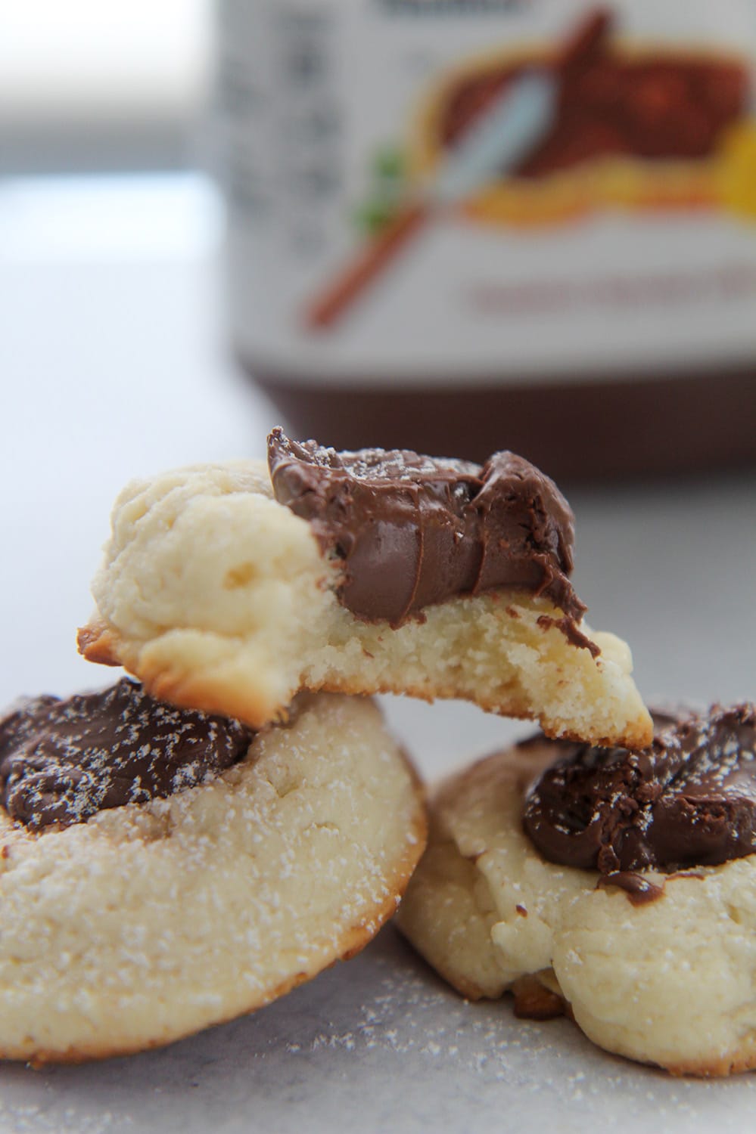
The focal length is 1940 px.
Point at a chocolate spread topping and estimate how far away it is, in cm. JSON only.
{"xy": [429, 526], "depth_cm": 17.1}
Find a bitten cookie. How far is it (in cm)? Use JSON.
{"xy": [356, 590], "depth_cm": 16.9}
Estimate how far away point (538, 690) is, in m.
0.177
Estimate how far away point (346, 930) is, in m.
0.172
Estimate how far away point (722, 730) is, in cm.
18.7
